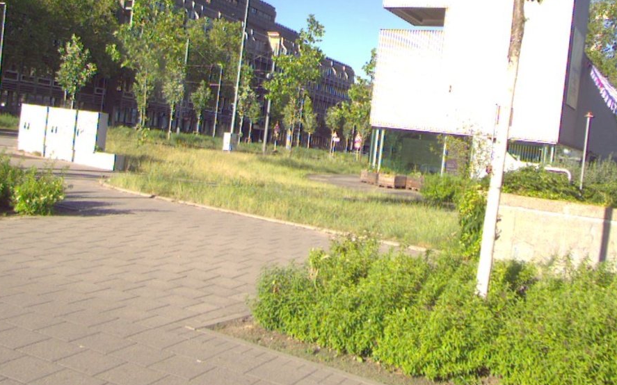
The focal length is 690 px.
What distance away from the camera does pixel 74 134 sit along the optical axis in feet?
62.7

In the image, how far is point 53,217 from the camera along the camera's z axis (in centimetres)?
863

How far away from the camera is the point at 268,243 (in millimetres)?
8560

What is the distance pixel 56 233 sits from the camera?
300 inches

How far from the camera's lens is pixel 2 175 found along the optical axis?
348 inches

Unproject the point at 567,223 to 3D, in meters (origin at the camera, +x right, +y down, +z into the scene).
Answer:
(3.22, 0.36, 8.58)

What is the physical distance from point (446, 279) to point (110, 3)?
78.1m

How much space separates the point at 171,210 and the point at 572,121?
2830 centimetres

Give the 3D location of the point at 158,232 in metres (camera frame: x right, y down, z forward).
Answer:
(-1.84, 0.46, 8.43)

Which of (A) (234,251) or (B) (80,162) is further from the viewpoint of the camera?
(B) (80,162)

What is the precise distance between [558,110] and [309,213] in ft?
76.4

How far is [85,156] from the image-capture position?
18898 millimetres

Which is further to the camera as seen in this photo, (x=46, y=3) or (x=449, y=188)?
(x=46, y=3)

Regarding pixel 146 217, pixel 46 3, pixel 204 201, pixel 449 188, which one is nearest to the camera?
pixel 146 217

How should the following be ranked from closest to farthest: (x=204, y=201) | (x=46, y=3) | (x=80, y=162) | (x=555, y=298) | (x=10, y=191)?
1. (x=555, y=298)
2. (x=10, y=191)
3. (x=204, y=201)
4. (x=80, y=162)
5. (x=46, y=3)

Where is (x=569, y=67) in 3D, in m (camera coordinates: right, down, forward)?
(12.11, -5.62, 31.63)

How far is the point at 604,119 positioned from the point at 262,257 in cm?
4241

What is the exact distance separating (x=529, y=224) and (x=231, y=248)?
3797 mm

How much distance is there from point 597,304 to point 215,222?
6.27 m

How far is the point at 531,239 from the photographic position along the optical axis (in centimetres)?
880

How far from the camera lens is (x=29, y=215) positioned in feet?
28.2

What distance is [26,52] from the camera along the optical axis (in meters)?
75.6

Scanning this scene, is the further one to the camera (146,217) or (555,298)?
(146,217)
